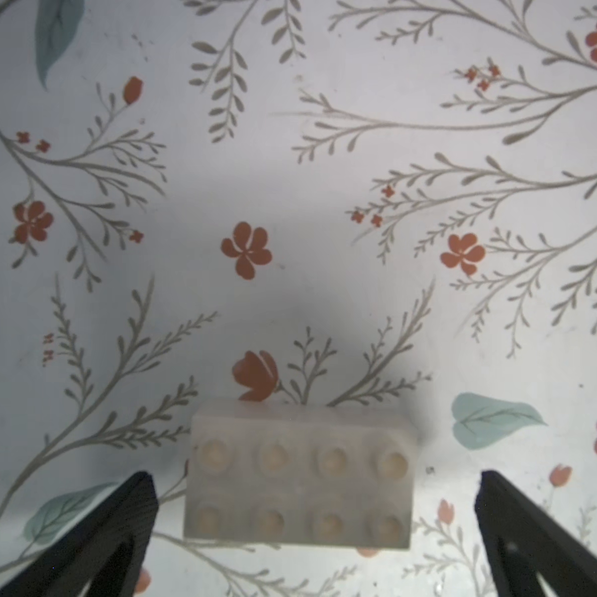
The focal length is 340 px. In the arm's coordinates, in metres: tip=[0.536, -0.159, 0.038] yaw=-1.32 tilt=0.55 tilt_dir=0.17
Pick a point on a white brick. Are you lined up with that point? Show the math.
White brick: pixel (298, 475)
Spot straight below the gripper: (313, 487)
Error right in the image ≈ -0.004 m
Error up in the image ≈ 0.004 m
Image right, in the arm's axes = (cos(yaw), sin(yaw)) = (cos(-1.32), sin(-1.32)) = (0.248, -0.969)
Image up, in the arm's axes = (-sin(yaw), cos(yaw)) = (0.969, 0.248)
Move = error right · image right + error up · image up = -0.004 · (0.248, -0.969) + 0.004 · (0.969, 0.248) = (0.003, 0.005) m
Goal = tip + move = (0.536, -0.159) + (0.003, 0.005) = (0.539, -0.154) m
Length of the move = √(0.003² + 0.005²) = 0.006 m
Lined up (within 0.02 m)? 0.006 < 0.02, so yes
